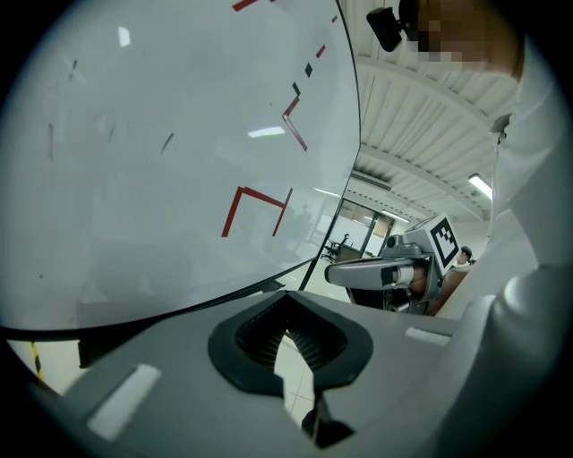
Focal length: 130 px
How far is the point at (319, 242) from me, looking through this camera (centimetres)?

80.3 centimetres

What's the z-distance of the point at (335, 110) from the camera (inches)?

13.1 inches

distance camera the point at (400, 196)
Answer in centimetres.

349.8 centimetres

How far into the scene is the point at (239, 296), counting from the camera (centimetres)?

27.7 centimetres

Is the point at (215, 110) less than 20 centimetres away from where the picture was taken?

Yes

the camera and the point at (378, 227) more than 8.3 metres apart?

No

